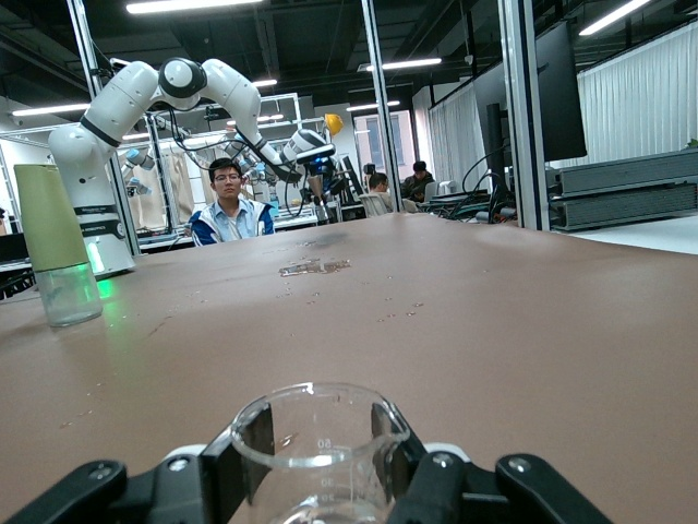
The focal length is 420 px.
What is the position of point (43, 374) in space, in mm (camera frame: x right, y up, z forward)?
(-301, -109, 408)

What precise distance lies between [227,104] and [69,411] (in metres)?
0.988

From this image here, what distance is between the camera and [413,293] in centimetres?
49.8

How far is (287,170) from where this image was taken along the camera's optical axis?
45.09 inches

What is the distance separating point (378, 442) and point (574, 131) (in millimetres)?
1132

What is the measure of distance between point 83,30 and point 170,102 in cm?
88.6

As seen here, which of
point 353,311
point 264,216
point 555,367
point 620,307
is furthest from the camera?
point 264,216

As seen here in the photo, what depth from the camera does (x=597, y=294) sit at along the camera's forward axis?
1.280 feet

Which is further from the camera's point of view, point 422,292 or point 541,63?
point 541,63

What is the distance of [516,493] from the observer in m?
0.098

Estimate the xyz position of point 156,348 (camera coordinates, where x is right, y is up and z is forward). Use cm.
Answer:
(-20.3, -8.9, 43.7)

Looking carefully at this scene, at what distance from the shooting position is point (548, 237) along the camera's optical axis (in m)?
0.673

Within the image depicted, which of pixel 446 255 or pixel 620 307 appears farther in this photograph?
pixel 446 255

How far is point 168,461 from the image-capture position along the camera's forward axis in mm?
114

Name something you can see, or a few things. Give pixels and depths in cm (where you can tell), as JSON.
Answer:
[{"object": "clear glass beaker", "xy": [328, 472]}, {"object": "person", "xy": [229, 202], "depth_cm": 244.0}]

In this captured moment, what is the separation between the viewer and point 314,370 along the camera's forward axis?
320mm

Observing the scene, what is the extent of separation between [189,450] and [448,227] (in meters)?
1.029

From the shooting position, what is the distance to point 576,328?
1.054 ft
